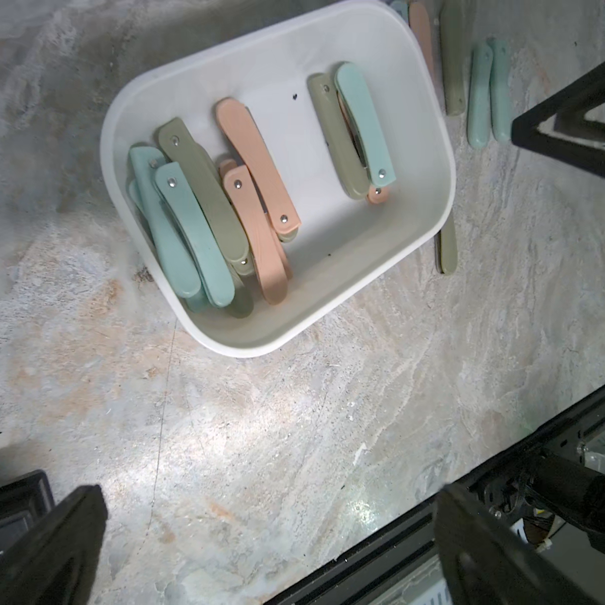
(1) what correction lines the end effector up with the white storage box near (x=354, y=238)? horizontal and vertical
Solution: The planar move that aligns the end effector with the white storage box is 80 millimeters to the right and 2 millimeters up.
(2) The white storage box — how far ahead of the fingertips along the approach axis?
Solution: In the gripper's forward direction, the gap from the tips to the white storage box measures 237 millimeters.
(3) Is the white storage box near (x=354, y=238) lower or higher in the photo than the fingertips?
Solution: In the photo, the white storage box near (x=354, y=238) appears higher than the fingertips.
